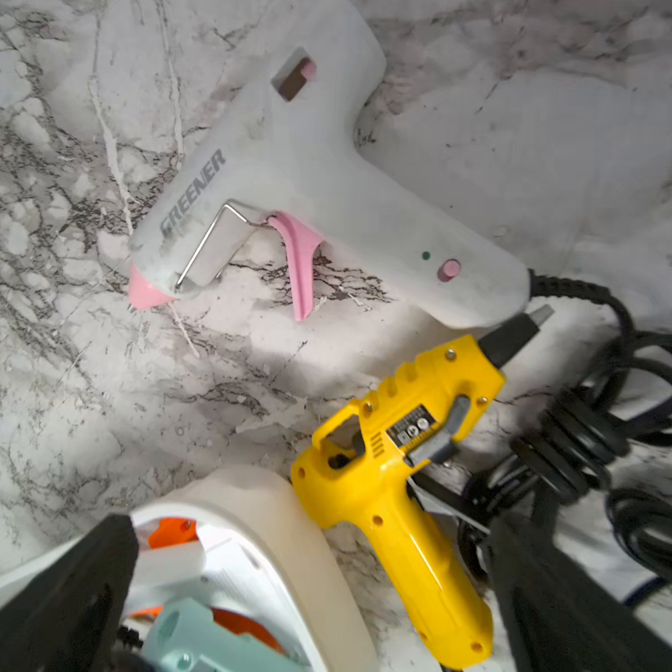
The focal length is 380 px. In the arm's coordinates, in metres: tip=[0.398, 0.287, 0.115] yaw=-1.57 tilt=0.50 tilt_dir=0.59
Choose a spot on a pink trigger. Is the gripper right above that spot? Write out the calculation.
Pink trigger: at (300, 253)
Going straight down, the gripper lands at: (362, 442)
Gap right in the picture ≈ -0.032 m
Gap up in the picture ≈ 0.078 m
Picture right, in the arm's axes = (cos(yaw), sin(yaw)) = (cos(-1.57), sin(-1.57)) = (0.001, -1.000)
Picture up, in the arm's axes = (-sin(yaw), cos(yaw)) = (1.000, 0.001)
Move = gap right × picture right + gap up × picture up = -0.032 × (0.001, -1.000) + 0.078 × (1.000, 0.001) = (0.078, 0.032) m
Goal = tip + move = (0.398, 0.287) + (0.078, 0.032) = (0.476, 0.319) m
Length of the move = √(0.078² + 0.032²) = 0.084 m
Lined up (within 0.02 m)? 0.084 ≥ 0.02, so no
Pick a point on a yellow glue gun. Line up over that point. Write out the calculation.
Yellow glue gun: at (393, 483)
Going straight down, the gripper lands at: (362, 442)
Gap right in the picture ≈ 0.014 m
Gap up in the picture ≈ -0.017 m
Picture right, in the arm's axes = (cos(yaw), sin(yaw)) = (cos(-1.57), sin(-1.57)) = (0.001, -1.000)
Picture up, in the arm's axes = (-sin(yaw), cos(yaw)) = (1.000, 0.001)
Move = gap right × picture right + gap up × picture up = 0.014 × (0.001, -1.000) + (-0.017) × (1.000, 0.001) = (-0.017, -0.014) m
Goal = tip + move = (0.398, 0.287) + (-0.017, -0.014) = (0.381, 0.273) m
Length of the move = √((-0.017)² + (-0.014)²) = 0.022 m
Already lined up (within 0.02 m)? 0.022 ≥ 0.02, so no
